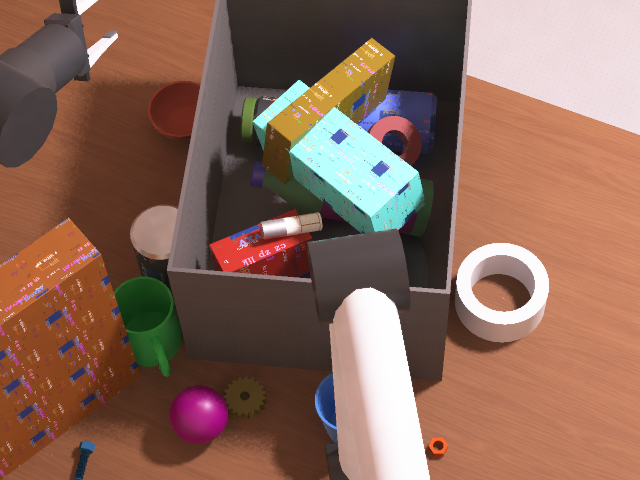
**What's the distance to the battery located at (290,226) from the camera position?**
5.6ft

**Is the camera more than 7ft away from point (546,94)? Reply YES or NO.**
YES

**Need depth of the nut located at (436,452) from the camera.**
5.6ft

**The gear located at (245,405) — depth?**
5.7ft

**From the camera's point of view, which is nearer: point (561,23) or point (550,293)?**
point (550,293)

